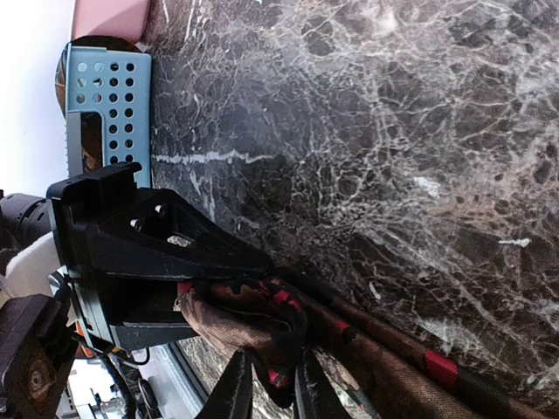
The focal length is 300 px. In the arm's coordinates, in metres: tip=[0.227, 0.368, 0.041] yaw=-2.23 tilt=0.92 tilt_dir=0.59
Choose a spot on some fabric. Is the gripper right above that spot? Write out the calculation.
Fabric: pixel (286, 313)
Going straight down, the gripper lands at: (320, 336)
Gap right in the image: about -0.007 m
Gap up in the image: about 0.012 m
Image right, in the arm's axes = (cos(yaw), sin(yaw)) = (cos(-2.23), sin(-2.23)) = (-0.612, -0.790)
Image up, in the arm's axes = (-sin(yaw), cos(yaw)) = (0.790, -0.612)
Move = gap right * image right + gap up * image up = -0.007 * (-0.612, -0.790) + 0.012 * (0.790, -0.612) = (0.014, -0.002) m
New position = tip + move = (0.227, 0.368) + (0.014, -0.002) = (0.241, 0.366) m
Distance to move = sqrt(0.014^2 + (-0.002)^2) = 0.014 m
Lined up (within 0.02 m)? 0.014 < 0.02, so yes
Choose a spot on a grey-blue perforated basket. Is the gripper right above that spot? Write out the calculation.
Grey-blue perforated basket: pixel (107, 82)
Going straight down, the gripper lands at: (320, 336)
Gap right in the image: about -0.217 m
Gap up in the image: about 0.140 m
Image right, in the arm's axes = (cos(yaw), sin(yaw)) = (cos(-2.23), sin(-2.23)) = (-0.612, -0.790)
Image up, in the arm's axes = (-sin(yaw), cos(yaw)) = (0.790, -0.612)
Move = gap right * image right + gap up * image up = -0.217 * (-0.612, -0.790) + 0.140 * (0.790, -0.612) = (0.243, 0.086) m
New position = tip + move = (0.227, 0.368) + (0.243, 0.086) = (0.470, 0.454) m
Distance to move = sqrt(0.243^2 + 0.086^2) = 0.258 m
Lined up (within 0.02 m)? 0.258 >= 0.02, so no
